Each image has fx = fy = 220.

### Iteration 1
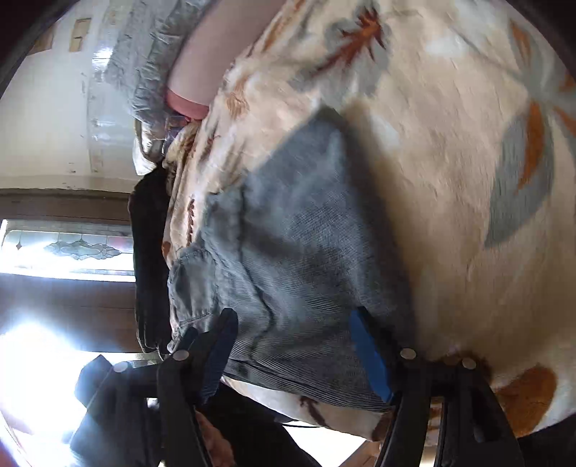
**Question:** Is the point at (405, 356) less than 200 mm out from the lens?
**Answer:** Yep.

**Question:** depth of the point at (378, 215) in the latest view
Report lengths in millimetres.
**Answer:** Looks like 108 mm.

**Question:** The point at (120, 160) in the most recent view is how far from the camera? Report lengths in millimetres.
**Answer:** That's 950 mm.


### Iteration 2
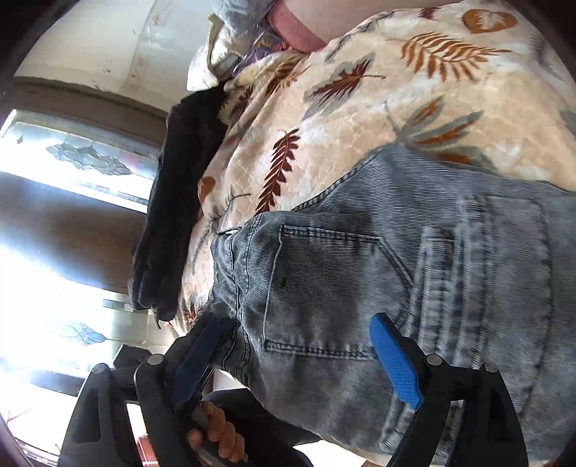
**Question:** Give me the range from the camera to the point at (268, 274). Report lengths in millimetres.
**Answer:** Roughly 198 mm from the viewpoint.

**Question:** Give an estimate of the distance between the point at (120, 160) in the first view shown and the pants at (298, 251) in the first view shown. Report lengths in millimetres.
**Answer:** Close to 1434 mm.

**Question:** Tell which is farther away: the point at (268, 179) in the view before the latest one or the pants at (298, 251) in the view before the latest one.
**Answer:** The point at (268, 179) in the view before the latest one is further.

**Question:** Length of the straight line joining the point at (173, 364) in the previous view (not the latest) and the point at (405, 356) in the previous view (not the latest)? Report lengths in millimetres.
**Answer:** Roughly 86 mm in a straight line.

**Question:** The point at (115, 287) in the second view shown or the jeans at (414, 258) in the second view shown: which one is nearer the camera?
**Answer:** Closer: the jeans at (414, 258) in the second view shown

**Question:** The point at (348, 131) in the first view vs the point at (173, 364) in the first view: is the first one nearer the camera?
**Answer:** Nope.

